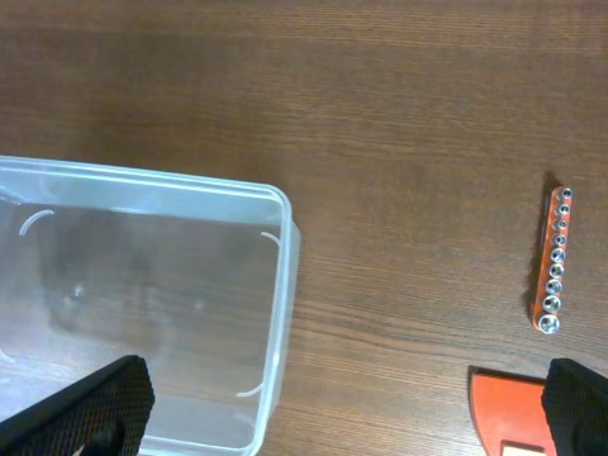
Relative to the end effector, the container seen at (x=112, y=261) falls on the left.
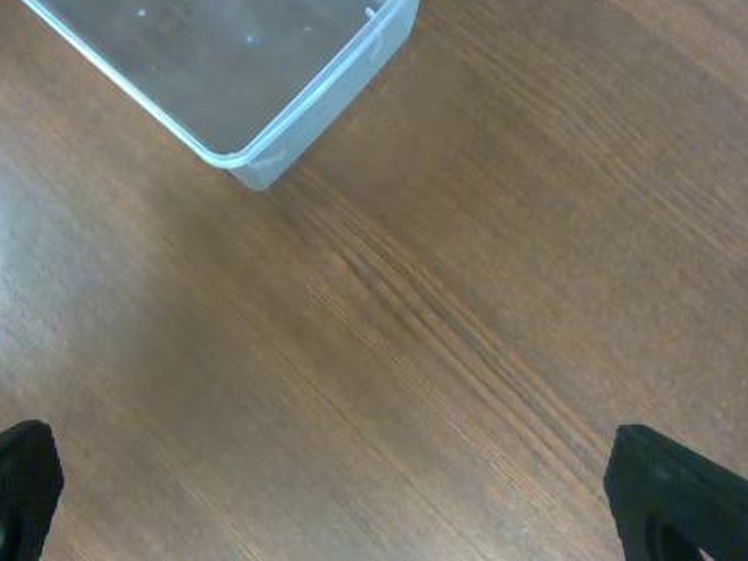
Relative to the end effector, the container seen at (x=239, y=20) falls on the left.
